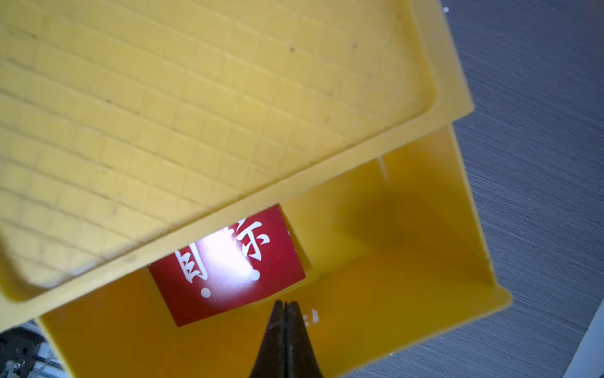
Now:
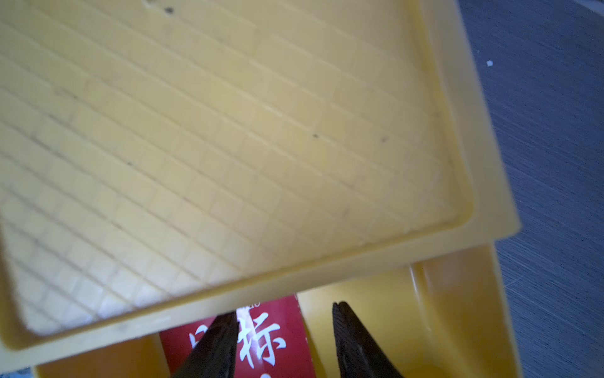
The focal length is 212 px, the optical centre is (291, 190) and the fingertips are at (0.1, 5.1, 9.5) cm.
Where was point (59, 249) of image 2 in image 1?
[47, 199]
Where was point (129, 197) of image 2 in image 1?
[114, 135]
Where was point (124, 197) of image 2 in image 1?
[108, 136]
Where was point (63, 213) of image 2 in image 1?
[44, 162]
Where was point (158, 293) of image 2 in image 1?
[160, 225]
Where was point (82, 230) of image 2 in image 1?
[69, 176]
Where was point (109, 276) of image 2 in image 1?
[107, 217]
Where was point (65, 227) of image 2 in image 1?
[50, 176]
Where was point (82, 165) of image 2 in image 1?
[55, 109]
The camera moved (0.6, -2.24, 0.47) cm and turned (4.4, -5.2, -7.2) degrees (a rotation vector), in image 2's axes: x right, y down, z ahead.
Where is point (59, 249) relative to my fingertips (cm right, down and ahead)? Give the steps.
Match in image 1: (47, 199)
Lens distortion: small
Without the rotation = (47, 199) rotated by (-4.4, 5.2, 7.2) degrees = (87, 187)
Parallax in y = 187 - 249 = -62 px
Pixels from centre = 187 - 190 = -3 px
Depth = (focal length × move down - pixels from centre × move ahead) / parallax = (212 × (-2.24) - (-3) × 0.47) / (-62) = (-474.88 - (-1.41)) / (-62) = -473.47 / (-62) = 7.6 cm
Right of the camera = (x - centre x) × depth / focal length = (59 - 291) × 7.6 / 212 = -8.3 cm
Down from the camera = (y - centre y) × depth / focal length = (249 - 190) × 7.6 / 212 = 2.1 cm
From the fingertips = (right, down, depth) - fingertips = (-8.3, 2.1, 7.6) - (0.1, 5.1, 9.5) = (-8.4, -3.0, -1.9) cm
Between the fingers? no
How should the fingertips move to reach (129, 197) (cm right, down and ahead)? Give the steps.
Match in image 1: (114, 135)
Lens distortion: small
Without the rotation = (114, 135) rotated by (-4.4, 5.2, 7.2) degrees = (154, 136)
Parallax in y = 136 - 197 = -61 px
Pixels from centre = 136 - 190 = -54 px
Depth = (focal length × move down - pixels from centre × move ahead) / parallax = (212 × (-2.24) - (-54) × 0.47) / (-61) = (-474.88 - (-25.38)) / (-61) = -449.5 / (-61) = 7.4 cm
Right of the camera = (x - centre x) × depth / focal length = (129 - 291) × 7.4 / 212 = -5.7 cm
Down from the camera = (y - centre y) × depth / focal length = (197 - 190) × 7.4 / 212 = 0.2 cm
From the fingertips = (right, down, depth) - fingertips = (-5.7, 0.2, 7.4) - (0.1, 5.1, 9.5) = (-5.8, -4.9, -2.1) cm
Between the fingers? no
